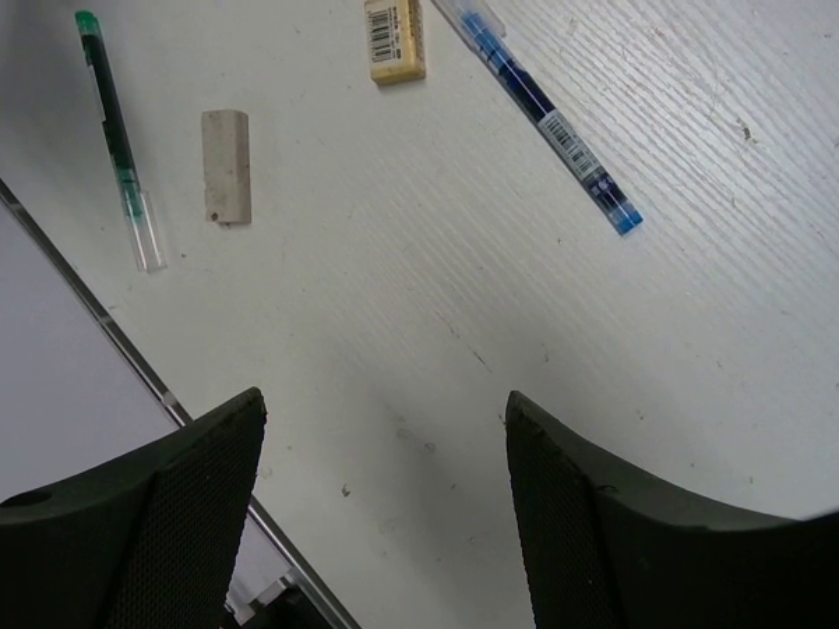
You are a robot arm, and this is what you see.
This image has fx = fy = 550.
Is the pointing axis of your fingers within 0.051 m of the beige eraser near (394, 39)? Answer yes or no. yes
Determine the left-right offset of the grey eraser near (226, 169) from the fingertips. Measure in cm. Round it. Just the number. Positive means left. 8
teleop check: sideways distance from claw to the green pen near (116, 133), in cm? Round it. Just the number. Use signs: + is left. 15
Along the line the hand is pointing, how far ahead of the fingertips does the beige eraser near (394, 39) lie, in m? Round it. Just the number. 0.16
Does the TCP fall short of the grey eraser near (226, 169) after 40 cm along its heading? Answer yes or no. no
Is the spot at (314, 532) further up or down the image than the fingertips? down
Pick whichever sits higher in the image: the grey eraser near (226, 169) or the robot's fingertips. the grey eraser near (226, 169)
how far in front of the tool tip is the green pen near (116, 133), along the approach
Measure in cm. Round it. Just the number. 19
